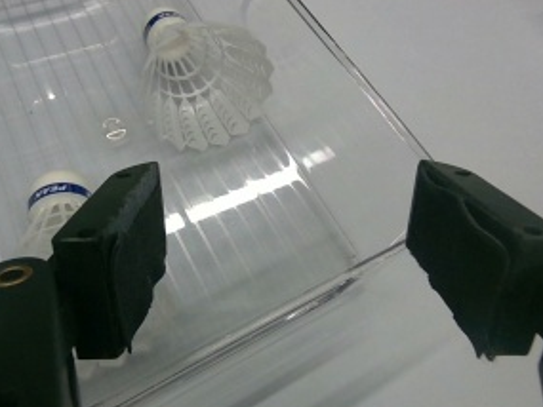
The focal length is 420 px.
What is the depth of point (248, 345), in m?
0.175
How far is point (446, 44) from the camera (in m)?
0.279
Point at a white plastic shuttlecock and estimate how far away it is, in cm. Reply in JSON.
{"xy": [210, 69], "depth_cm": 22.3}
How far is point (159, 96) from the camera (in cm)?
22.5
